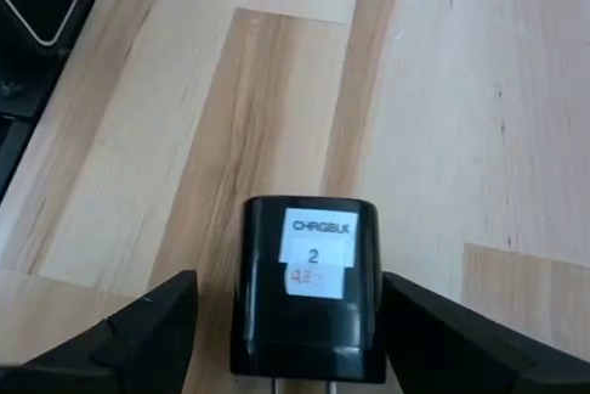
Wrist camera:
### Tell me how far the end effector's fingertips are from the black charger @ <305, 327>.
roughly 0.034 m

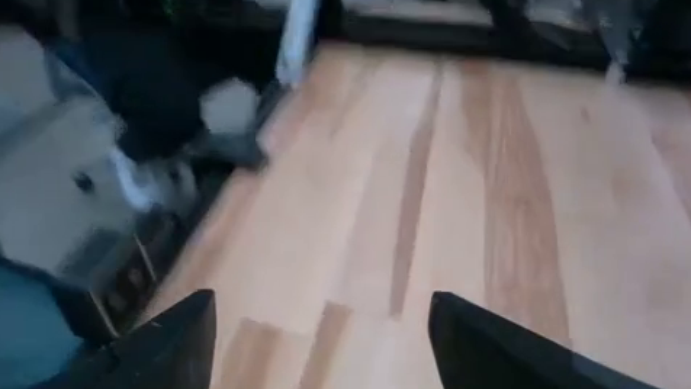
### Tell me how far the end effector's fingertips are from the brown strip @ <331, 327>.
roughly 0.163 m

